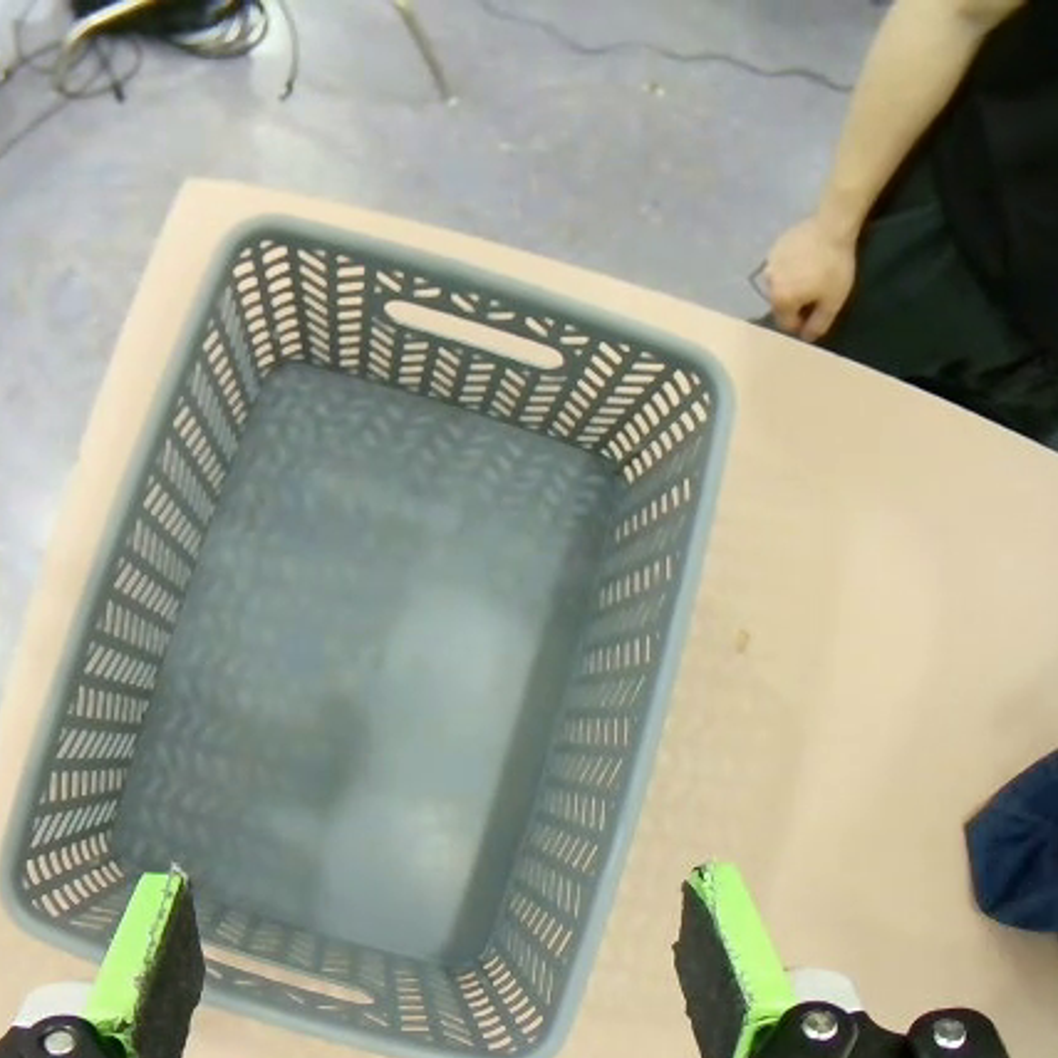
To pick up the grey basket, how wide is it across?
roughly 22.5 cm
